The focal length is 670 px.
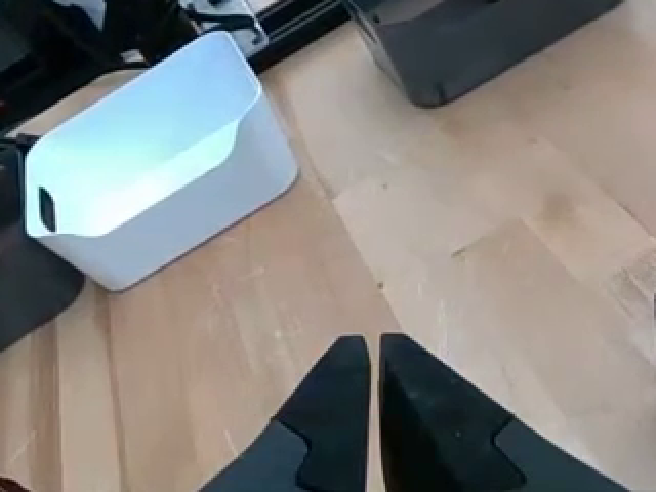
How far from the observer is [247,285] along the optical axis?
0.46 meters

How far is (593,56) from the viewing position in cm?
45.9

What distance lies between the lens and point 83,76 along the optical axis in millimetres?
2528

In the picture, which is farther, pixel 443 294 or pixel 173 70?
pixel 173 70

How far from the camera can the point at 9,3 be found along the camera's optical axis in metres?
2.33

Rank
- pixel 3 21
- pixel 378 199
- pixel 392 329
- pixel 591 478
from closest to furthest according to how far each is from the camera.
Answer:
pixel 591 478 → pixel 392 329 → pixel 378 199 → pixel 3 21

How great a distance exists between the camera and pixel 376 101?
52.8 centimetres

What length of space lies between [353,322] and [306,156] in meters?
0.17

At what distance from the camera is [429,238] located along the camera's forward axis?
1.367ft

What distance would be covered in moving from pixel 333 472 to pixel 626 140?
0.39 metres

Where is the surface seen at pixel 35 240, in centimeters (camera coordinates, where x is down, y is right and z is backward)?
(-0.4, -21.3, -47.5)

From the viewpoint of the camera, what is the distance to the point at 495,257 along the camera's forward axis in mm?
388

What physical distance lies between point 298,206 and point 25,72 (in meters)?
2.43

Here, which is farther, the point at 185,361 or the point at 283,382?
the point at 185,361

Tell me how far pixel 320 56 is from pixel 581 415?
0.40 metres

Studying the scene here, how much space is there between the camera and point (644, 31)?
45.5cm

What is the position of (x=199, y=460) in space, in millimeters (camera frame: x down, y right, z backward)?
(124, -74, -381)

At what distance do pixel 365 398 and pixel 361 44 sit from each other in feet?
1.79

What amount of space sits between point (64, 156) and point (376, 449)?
364 mm

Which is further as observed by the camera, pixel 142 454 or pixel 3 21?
pixel 3 21

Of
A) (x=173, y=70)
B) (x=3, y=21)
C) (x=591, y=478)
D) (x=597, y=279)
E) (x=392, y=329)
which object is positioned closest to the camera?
(x=591, y=478)

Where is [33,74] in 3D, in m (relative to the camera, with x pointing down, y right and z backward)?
(-0.664, -1.144, -2.532)

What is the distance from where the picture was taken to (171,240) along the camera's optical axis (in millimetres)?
484
